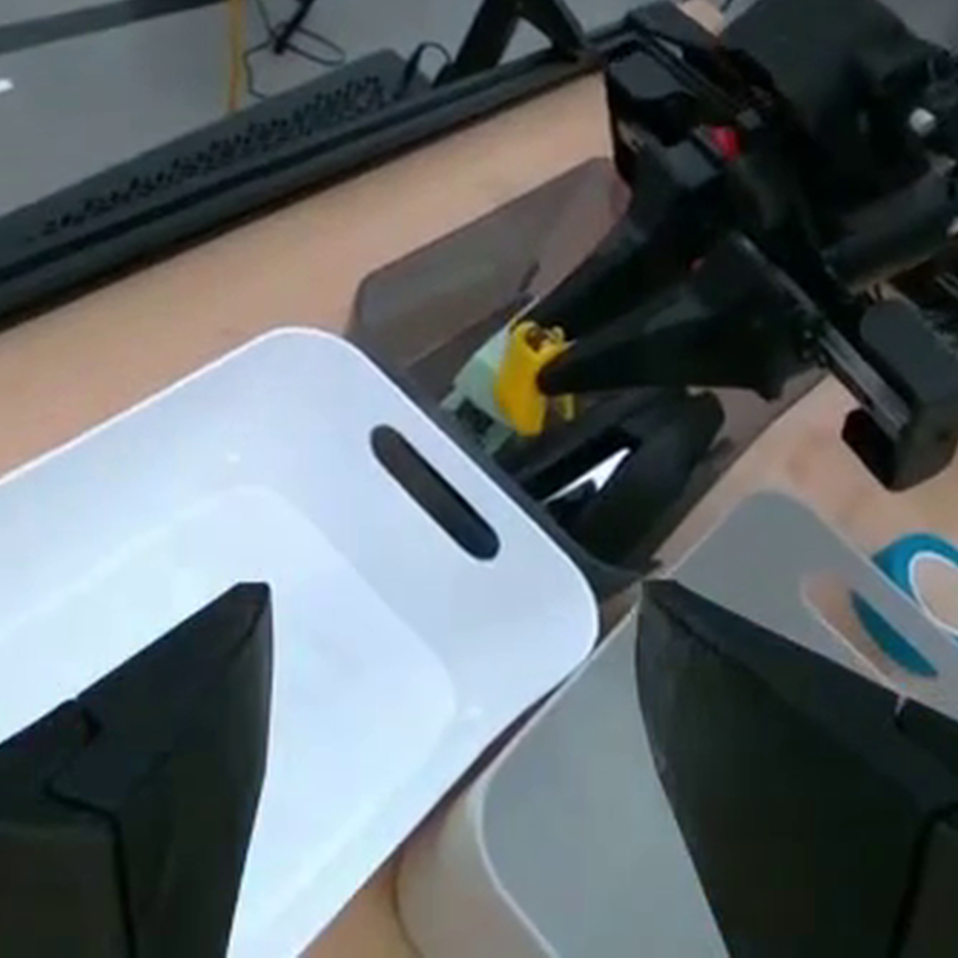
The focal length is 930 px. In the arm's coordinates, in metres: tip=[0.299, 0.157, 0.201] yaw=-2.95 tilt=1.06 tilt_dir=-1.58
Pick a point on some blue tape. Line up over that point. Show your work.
Blue tape: at (919, 546)
Going straight down, the gripper lands at: (156, 948)
Gap right in the picture ≈ 0.320 m
Gap up in the picture ≈ 0.181 m
Picture right, in the arm's axes = (cos(yaw), sin(yaw)) = (cos(-2.95), sin(-2.95)) = (-0.982, -0.190)
Picture up, in the arm's axes = (-sin(yaw), cos(yaw)) = (0.190, -0.982)
Move = gap right × picture right + gap up × picture up = 0.320 × (-0.982, -0.190) + 0.181 × (0.190, -0.982) = (-0.280, -0.239) m
Goal = tip + move = (0.299, 0.157) + (-0.280, -0.239) = (0.019, -0.082) m
Length of the move = √((-0.280)² + (-0.239)²) = 0.368 m
Lined up to begin with (within 0.02 m)? 0.368 ≥ 0.02, so no
